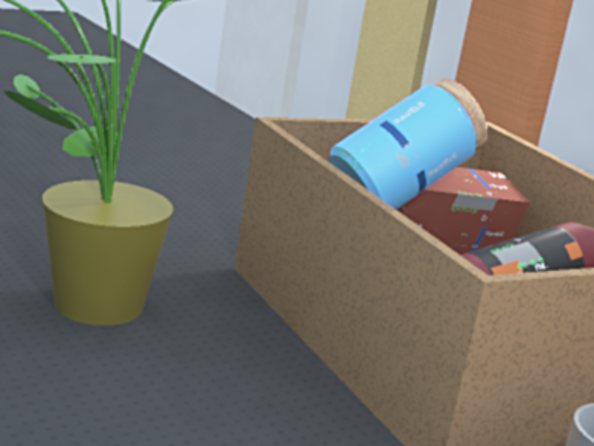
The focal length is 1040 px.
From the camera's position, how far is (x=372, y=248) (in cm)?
87.7

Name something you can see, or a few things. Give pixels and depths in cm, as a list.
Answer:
- jar [413,142]: 95.6 cm

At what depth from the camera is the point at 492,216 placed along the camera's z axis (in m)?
1.080

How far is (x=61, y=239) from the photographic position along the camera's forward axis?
92.7cm

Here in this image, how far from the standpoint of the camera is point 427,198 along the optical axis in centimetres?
103.0

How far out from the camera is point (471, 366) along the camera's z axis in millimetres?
770

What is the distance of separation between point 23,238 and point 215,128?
554mm

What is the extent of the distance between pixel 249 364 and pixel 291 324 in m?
0.093

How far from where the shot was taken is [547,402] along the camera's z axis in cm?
82.5

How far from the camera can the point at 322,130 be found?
109.8 cm

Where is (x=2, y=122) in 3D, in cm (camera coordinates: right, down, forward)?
(-41.2, -14.0, 148.5)

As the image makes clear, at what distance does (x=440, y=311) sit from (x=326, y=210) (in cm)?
19.1

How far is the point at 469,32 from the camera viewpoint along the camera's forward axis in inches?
89.18

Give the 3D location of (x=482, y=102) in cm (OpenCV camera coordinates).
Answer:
(40.0, -26.0, 224.8)
